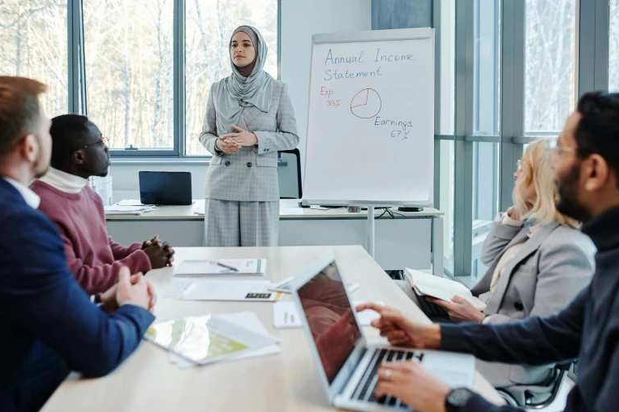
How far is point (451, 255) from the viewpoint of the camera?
4596 millimetres

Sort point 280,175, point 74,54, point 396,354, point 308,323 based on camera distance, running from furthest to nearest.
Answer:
1. point 74,54
2. point 280,175
3. point 396,354
4. point 308,323

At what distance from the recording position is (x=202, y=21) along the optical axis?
5757 millimetres

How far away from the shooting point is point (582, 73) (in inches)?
93.3

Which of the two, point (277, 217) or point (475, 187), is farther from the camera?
point (475, 187)

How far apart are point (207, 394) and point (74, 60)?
543cm

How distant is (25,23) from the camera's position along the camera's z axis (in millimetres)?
5665

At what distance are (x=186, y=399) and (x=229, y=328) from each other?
0.34m

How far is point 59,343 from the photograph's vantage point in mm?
999

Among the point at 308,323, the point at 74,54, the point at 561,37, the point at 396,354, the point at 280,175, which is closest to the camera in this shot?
the point at 308,323

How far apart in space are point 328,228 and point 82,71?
12.2ft

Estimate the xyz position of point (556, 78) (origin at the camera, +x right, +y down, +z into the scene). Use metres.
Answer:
(1.27, -0.66, 2.91)

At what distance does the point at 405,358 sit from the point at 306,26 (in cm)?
486

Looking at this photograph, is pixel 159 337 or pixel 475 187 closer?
pixel 159 337

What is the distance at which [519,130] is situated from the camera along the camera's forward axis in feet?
10.5

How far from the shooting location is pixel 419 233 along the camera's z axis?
3.45 meters

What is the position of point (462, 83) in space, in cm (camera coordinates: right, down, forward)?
(112, -90, 416)

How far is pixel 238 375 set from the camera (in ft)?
3.67

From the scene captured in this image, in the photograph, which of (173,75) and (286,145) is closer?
(286,145)

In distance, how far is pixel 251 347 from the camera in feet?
4.12

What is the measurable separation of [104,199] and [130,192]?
6.61 ft

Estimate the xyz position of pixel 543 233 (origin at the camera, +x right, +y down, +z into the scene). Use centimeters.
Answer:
(70, 8, 169)

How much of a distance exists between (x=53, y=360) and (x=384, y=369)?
2.25 ft
